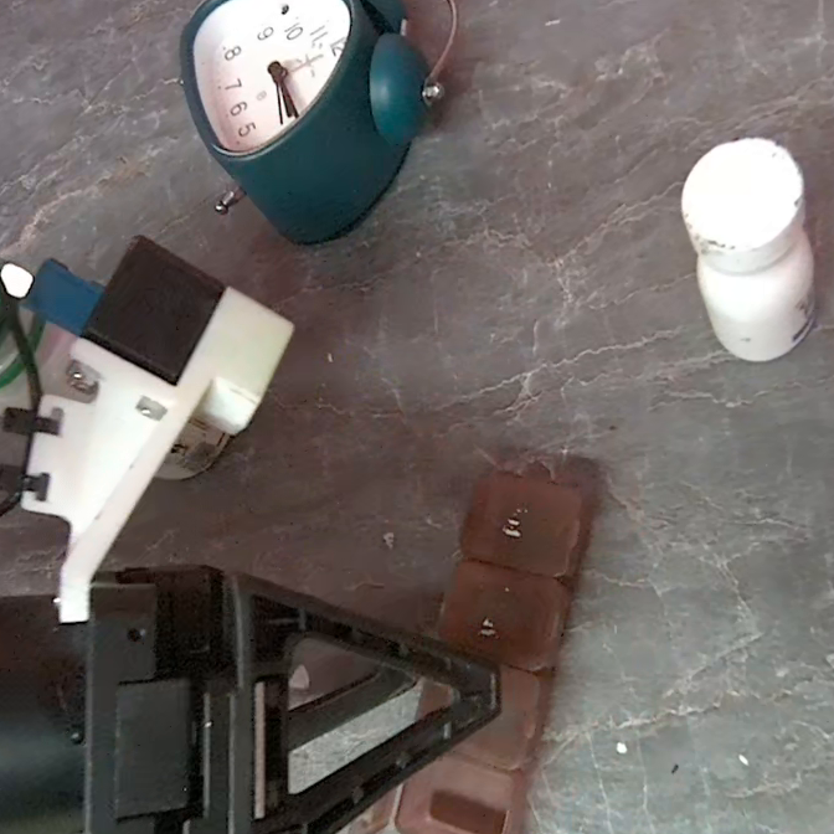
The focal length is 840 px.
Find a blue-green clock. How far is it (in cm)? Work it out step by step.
Location: (308, 86)
Edge pixels: (205, 145), (417, 50)
Span in the image = √((417 - 205)² + (145 - 50)²) = 232 px
Actual span ≈ 8.7 cm
Distance = focal length · actual span / span in the image = 840 · 8.7 / 232 = 31.5 cm
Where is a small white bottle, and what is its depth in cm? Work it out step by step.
Location: (746, 226)
Edge pixels: (699, 257), (810, 242)
Span in the image = √((810 - 699)² + (257 - 242)²) = 112 px
Actual span ≈ 3.1 cm
Distance = focal length · actual span / span in the image = 840 · 3.1 / 112 = 23.2 cm
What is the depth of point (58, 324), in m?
0.220
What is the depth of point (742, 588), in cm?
27.0
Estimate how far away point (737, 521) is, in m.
0.276
